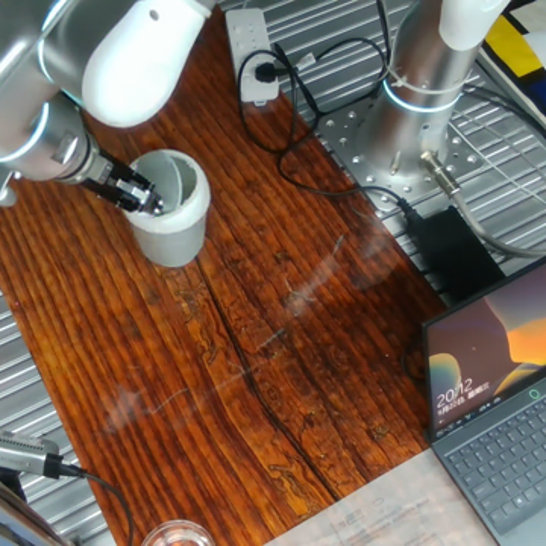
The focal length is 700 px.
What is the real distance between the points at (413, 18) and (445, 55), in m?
0.067
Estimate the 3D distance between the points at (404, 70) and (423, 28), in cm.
8.3
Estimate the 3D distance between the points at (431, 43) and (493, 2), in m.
0.095
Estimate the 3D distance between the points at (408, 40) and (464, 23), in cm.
9.7
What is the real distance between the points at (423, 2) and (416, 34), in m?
0.053
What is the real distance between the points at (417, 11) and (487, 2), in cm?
9.7
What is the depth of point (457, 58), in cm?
98.6
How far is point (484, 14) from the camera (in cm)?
91.8
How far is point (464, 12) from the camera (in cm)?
89.5
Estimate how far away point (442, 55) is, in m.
0.978
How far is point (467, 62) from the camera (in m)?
1.010
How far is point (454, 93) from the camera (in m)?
1.063
